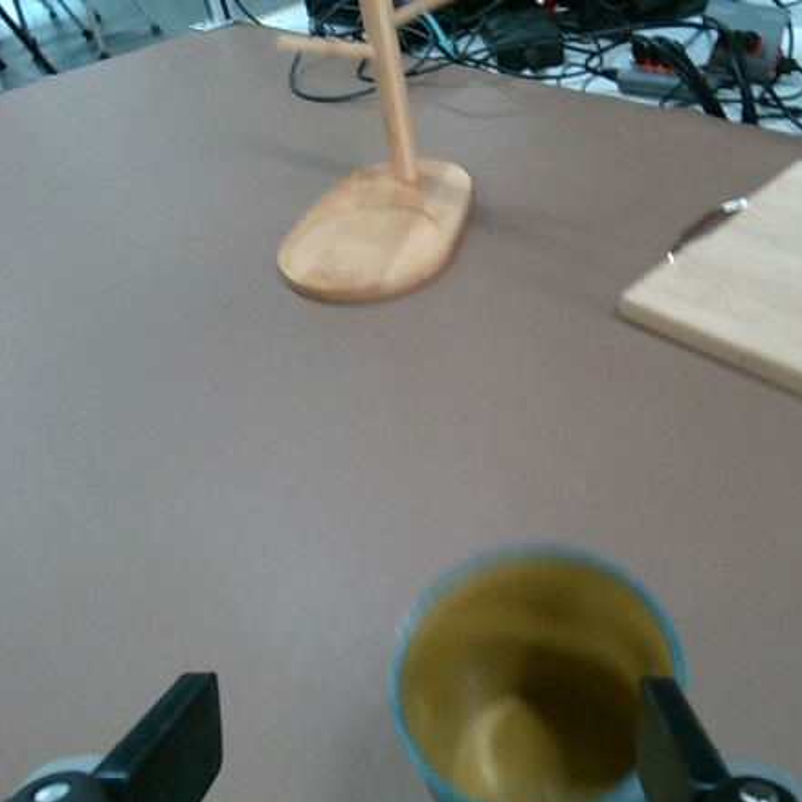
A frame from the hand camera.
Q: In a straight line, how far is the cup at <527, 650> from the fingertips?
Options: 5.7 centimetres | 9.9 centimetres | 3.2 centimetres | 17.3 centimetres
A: 9.9 centimetres
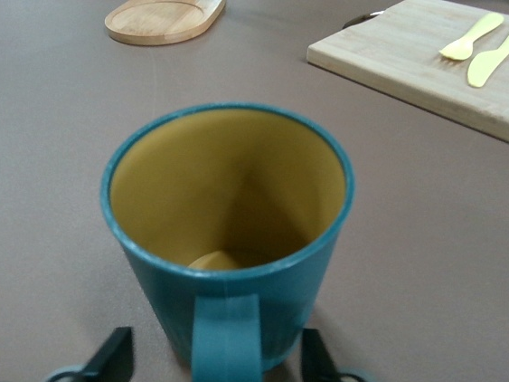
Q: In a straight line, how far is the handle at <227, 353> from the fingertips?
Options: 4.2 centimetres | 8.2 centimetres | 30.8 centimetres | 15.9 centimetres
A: 8.2 centimetres
